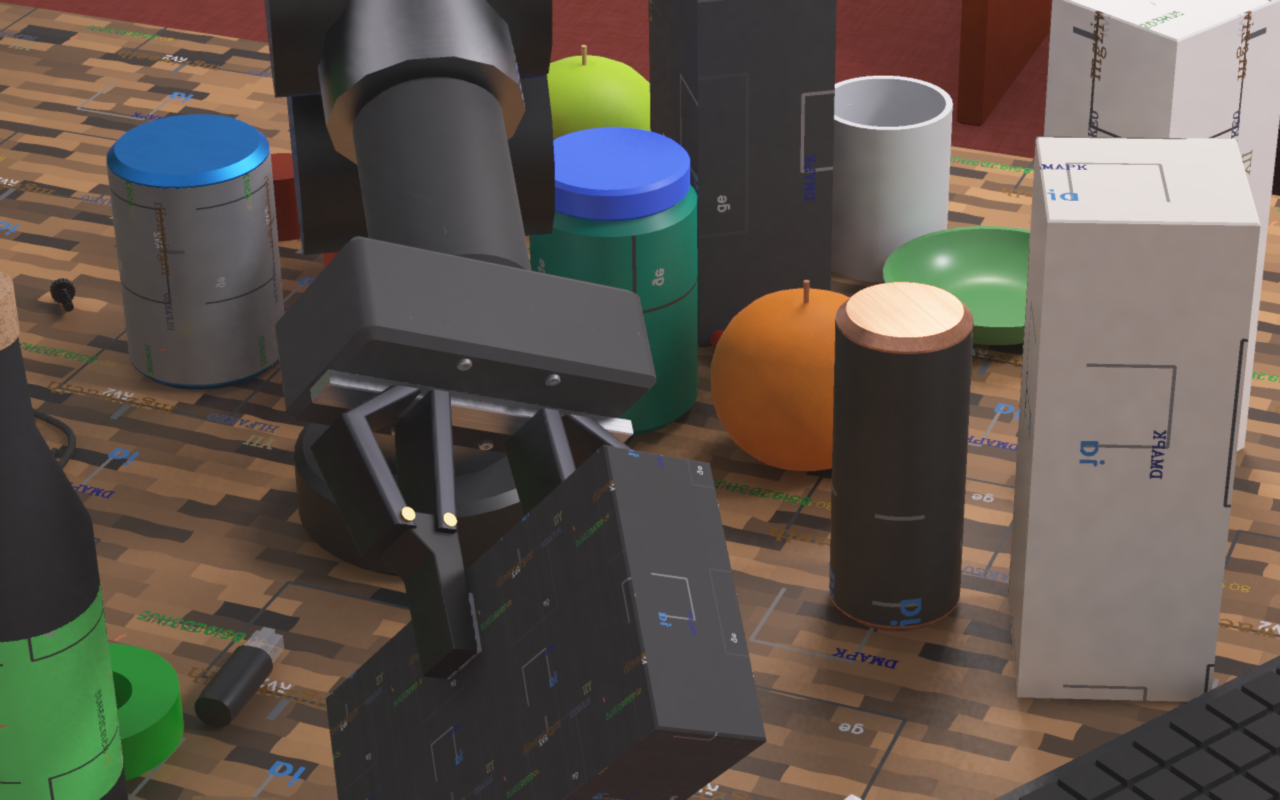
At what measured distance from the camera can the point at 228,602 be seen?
1.16 m

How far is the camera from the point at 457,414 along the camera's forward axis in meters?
0.93

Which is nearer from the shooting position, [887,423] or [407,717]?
[407,717]

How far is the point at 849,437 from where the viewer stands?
1.10 meters

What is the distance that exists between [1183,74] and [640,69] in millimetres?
2341

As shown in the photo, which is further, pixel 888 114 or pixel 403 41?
pixel 888 114

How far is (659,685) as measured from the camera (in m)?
0.80

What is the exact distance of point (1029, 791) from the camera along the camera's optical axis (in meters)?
1.02

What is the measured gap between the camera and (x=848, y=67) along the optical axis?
11.248 ft

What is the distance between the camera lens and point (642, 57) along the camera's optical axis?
346.4cm

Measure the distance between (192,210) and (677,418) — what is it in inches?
9.31

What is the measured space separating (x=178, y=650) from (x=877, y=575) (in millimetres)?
280

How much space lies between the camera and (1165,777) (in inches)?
40.16

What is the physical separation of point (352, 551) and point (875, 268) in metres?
0.35

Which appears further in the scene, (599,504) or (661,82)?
(661,82)

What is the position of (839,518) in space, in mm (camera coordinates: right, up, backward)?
(79, -47, -1120)

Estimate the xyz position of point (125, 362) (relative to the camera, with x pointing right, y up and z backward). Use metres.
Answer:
(-0.243, 0.018, -1.336)

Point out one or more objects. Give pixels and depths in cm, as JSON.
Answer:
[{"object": "can", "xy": [197, 249], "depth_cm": 127.2}]
